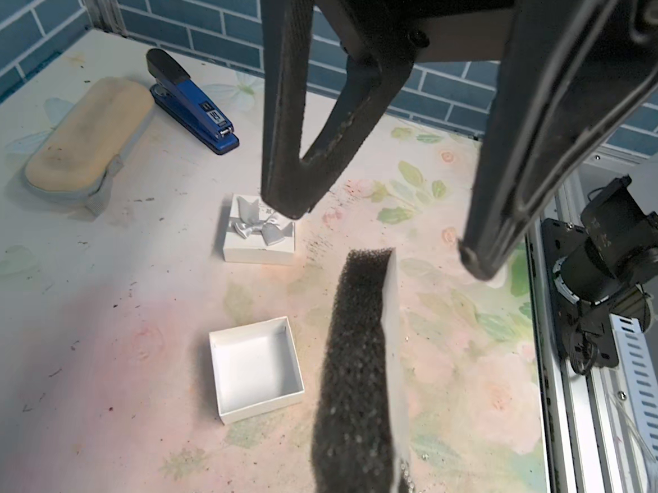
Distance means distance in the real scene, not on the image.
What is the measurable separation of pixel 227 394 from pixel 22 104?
450 mm

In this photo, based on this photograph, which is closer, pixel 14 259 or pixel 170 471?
pixel 170 471

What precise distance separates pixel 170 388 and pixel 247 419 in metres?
0.073

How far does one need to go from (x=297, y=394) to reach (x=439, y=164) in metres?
0.376

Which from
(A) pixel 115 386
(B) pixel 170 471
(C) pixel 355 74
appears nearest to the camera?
(C) pixel 355 74

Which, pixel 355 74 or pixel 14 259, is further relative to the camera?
pixel 14 259

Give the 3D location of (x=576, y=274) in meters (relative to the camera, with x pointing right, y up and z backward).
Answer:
(0.294, -0.032, -0.415)

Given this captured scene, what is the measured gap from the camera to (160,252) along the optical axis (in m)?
0.427

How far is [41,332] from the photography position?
371 mm

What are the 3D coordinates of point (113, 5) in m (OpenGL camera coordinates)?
(-0.343, 0.367, -0.670)

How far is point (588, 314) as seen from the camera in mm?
401

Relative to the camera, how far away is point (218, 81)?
1.994ft

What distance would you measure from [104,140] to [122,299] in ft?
0.568

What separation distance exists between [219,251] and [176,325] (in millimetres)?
87

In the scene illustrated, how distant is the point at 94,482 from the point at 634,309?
1.794 ft

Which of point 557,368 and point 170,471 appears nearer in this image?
point 170,471

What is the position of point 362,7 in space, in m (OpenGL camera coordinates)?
(0.010, 0.064, -0.110)

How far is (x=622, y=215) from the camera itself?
1.151 ft

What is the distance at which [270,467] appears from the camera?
12.65 inches

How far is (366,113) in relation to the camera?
12.9 centimetres

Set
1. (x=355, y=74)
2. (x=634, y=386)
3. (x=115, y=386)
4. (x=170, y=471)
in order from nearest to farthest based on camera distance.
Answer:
1. (x=355, y=74)
2. (x=170, y=471)
3. (x=115, y=386)
4. (x=634, y=386)

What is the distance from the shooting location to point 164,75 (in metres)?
0.522

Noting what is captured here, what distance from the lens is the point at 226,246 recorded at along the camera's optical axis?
41.4cm
